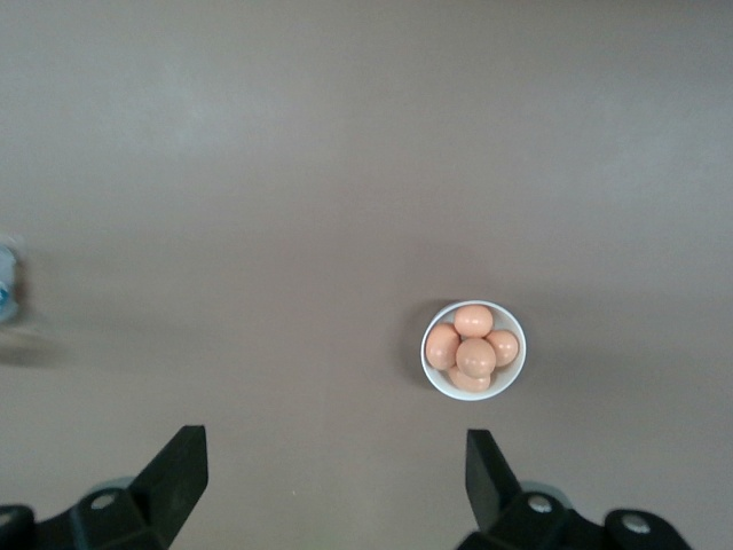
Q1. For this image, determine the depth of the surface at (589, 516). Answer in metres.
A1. ~0.59 m

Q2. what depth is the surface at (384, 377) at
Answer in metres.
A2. ~0.55 m

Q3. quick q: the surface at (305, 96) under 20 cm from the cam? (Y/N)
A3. N

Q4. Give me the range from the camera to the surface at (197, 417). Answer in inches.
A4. ~22 in

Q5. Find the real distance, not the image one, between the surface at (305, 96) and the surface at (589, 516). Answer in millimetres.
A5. ~644 mm

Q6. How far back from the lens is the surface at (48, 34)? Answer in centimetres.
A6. ~48 cm

